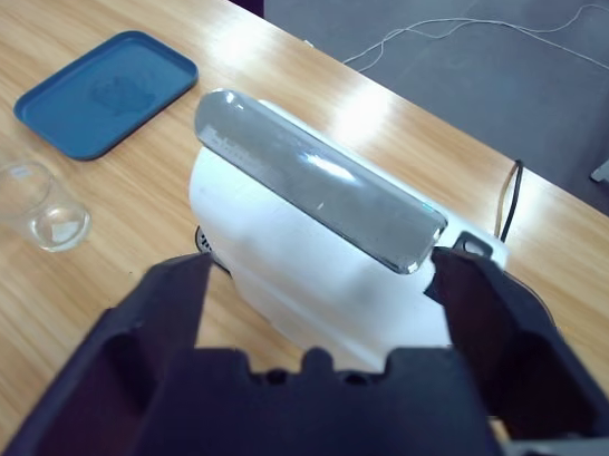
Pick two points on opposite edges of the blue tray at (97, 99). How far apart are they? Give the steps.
Actual span ≈ 23.4 cm
Opposite edges: (44, 137), (174, 50)
Span in the image = √((174 − 44)² + (137 − 50)²) = 156 px
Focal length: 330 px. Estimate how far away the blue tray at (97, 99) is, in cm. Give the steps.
Distance from the camera = focal length × actual span ÷ span in the image = 330 × 23.4 ÷ 156 = 49.5 cm
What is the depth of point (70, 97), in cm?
48.0
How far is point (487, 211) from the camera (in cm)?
46.6
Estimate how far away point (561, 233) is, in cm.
46.2
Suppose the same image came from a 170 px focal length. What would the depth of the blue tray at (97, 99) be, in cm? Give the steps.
Distance from the camera = focal length × actual span ÷ span in the image = 170 × 23.4 ÷ 156 = 25.5 cm
